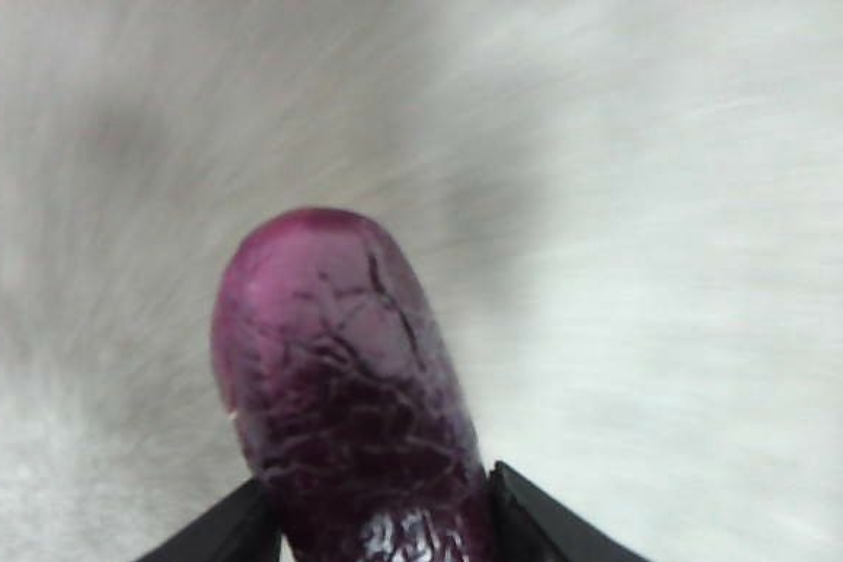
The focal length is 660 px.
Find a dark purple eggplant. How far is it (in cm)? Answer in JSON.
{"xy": [347, 438], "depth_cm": 10.0}
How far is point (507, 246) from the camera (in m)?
0.182
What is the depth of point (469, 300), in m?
0.182
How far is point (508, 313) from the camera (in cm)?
18.5
